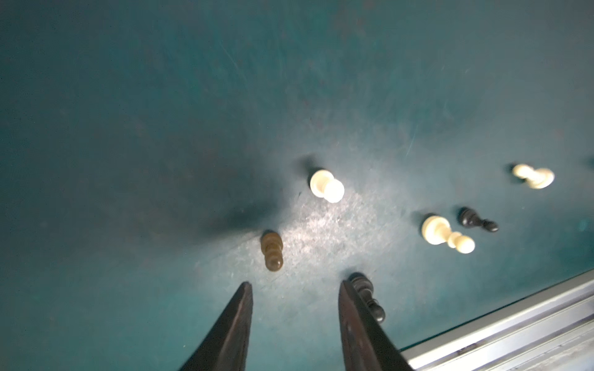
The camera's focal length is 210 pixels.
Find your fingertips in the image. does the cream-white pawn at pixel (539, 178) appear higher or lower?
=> higher
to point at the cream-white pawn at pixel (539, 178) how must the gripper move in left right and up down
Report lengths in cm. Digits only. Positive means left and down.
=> (-20.2, -1.3)
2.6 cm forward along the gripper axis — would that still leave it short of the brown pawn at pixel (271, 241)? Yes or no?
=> yes
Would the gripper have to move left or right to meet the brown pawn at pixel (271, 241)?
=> left
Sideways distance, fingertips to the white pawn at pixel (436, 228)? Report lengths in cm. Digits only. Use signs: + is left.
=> -10.9
